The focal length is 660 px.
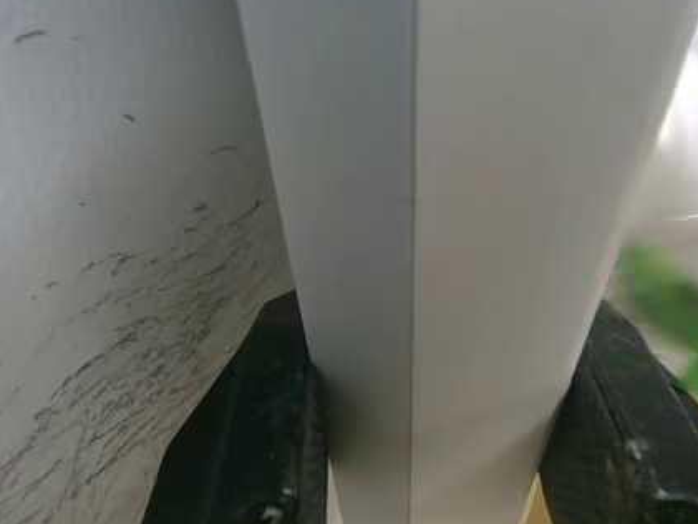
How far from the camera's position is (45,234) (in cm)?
7.8

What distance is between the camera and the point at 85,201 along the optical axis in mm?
81

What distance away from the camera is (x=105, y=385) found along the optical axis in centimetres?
9.5

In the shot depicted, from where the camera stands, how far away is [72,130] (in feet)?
0.251

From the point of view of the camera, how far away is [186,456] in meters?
0.063

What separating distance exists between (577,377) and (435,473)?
2.2 centimetres

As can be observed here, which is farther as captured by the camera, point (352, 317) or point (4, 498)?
point (4, 498)

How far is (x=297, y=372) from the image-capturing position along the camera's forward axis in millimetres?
70

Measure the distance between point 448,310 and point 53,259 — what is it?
0.049m

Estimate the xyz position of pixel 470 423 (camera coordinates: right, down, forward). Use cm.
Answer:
(1.3, 1.8, 7.1)

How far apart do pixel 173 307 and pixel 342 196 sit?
0.054 m

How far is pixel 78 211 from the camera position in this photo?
81mm

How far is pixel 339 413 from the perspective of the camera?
0.074 meters

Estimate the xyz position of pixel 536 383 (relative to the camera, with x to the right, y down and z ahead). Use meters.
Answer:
(0.019, 0.012, 0.067)

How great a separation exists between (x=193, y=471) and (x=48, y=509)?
0.046 metres

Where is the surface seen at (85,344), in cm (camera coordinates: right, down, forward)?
(-3.5, 1.1, 8.9)

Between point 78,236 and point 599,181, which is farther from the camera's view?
point 78,236

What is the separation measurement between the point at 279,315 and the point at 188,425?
0.017m

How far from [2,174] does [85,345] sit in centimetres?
2.7

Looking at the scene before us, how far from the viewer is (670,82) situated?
4.9cm
